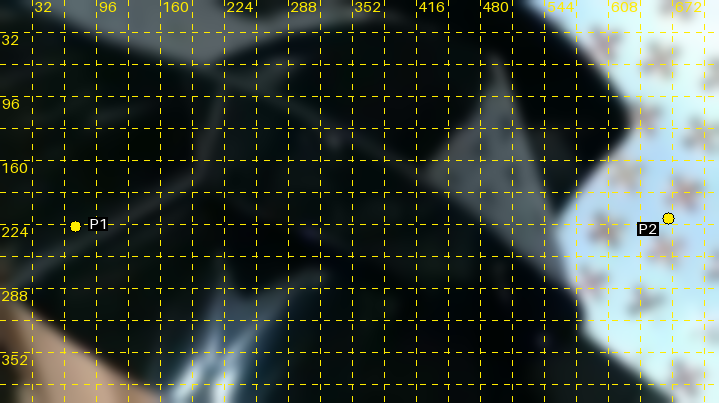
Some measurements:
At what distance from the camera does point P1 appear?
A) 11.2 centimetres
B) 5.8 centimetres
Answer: A
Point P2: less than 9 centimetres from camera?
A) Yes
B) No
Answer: B
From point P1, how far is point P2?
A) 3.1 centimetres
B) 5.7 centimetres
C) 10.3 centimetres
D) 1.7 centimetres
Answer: C
